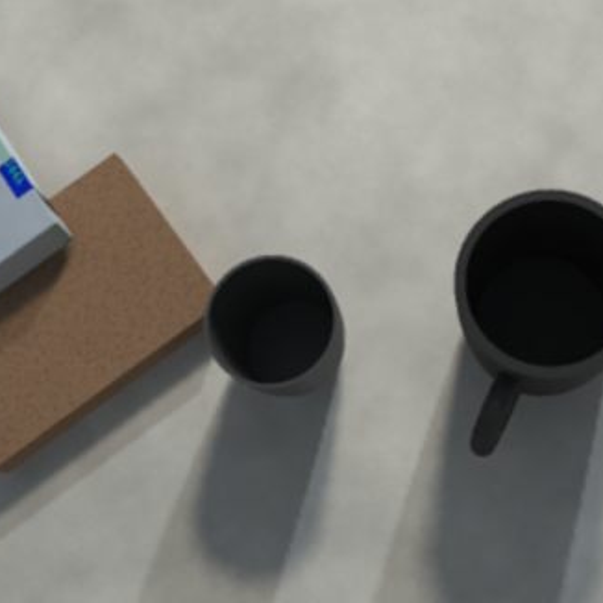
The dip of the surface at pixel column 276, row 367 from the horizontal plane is 0°.
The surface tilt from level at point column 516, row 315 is 0°.
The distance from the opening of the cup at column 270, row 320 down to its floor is 67 millimeters.
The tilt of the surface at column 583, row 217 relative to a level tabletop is 89°.
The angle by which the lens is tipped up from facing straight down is 13°.
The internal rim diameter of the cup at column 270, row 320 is 49 millimeters.
